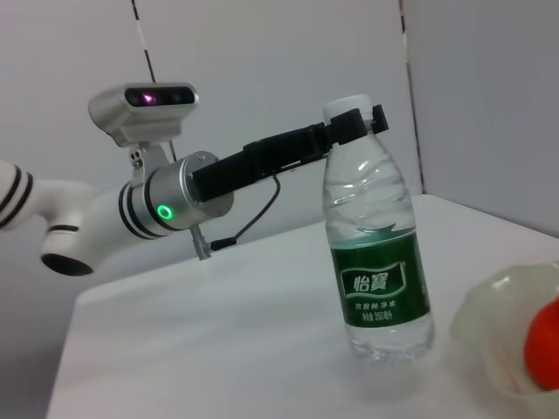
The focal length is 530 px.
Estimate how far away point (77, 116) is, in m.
0.792
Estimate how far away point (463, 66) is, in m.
0.755
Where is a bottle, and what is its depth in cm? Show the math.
Position in the image: (365, 195)
Opposite edges: (327, 238), (414, 223)
Size in pixels = sqrt((414 - 327)**2 + (238 - 223)**2) = 88 px
True size ~ 6.1 cm
Depth = focal length * true size / size in pixels = 530 * 6.1 / 88 = 36.7 cm
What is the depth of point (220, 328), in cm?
61.5
